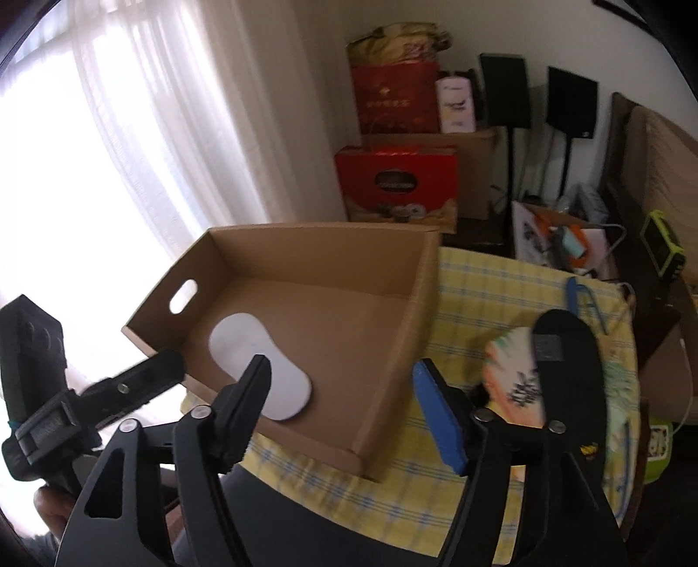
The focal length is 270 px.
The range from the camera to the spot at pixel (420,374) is 10.6 cm.
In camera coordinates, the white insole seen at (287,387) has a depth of 29.5 cm.
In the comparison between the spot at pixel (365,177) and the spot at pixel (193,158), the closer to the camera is the spot at pixel (193,158).
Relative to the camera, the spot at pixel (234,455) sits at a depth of 6.5 cm.
